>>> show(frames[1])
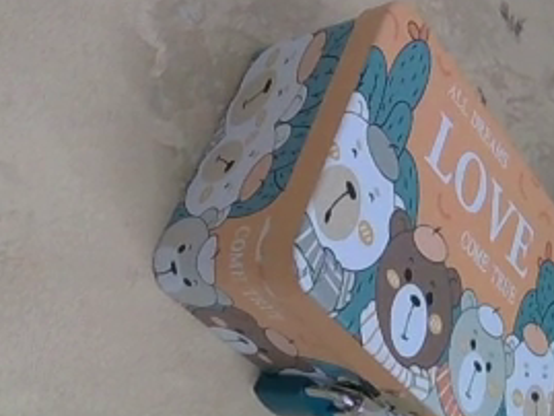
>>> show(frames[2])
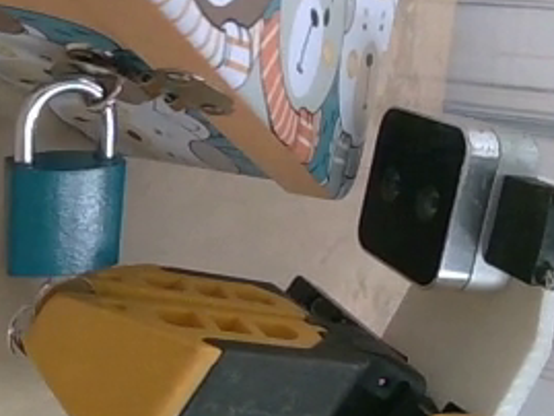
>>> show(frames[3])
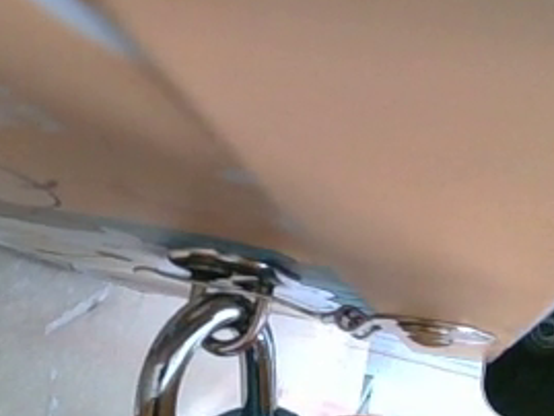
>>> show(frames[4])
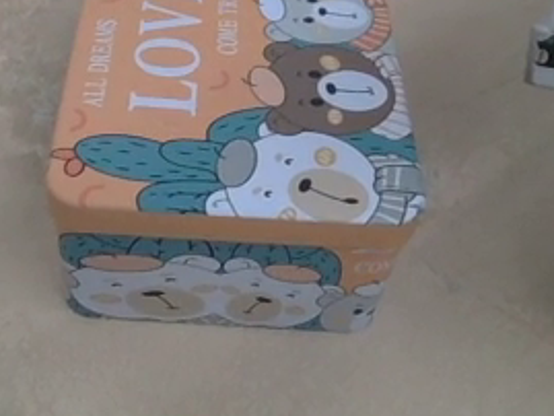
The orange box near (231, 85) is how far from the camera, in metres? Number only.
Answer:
0.302
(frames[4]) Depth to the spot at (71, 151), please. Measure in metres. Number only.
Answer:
0.271
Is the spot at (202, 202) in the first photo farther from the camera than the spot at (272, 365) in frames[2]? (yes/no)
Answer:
Yes
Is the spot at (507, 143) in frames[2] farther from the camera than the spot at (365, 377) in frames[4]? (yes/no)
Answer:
No
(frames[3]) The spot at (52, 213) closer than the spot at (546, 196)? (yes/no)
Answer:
No
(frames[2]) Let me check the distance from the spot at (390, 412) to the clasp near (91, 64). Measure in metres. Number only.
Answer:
0.103
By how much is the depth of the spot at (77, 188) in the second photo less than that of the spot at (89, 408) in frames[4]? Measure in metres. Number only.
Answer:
0.132
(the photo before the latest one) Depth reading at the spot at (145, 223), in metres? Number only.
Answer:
0.082
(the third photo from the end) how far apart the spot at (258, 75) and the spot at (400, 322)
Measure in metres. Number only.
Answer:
0.102
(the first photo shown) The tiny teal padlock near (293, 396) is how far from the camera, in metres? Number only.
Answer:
0.324
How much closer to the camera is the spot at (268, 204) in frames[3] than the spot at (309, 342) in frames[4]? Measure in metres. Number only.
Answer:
0.253
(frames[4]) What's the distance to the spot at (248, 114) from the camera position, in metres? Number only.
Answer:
0.293
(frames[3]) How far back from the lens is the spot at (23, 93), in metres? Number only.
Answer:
0.054
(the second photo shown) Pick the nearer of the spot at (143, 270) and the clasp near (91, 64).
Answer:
clasp near (91, 64)
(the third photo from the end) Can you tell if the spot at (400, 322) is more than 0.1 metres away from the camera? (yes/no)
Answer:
Yes
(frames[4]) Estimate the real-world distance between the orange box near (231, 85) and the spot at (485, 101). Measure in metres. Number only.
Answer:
0.175
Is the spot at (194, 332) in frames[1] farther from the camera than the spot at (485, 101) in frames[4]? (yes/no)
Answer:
No
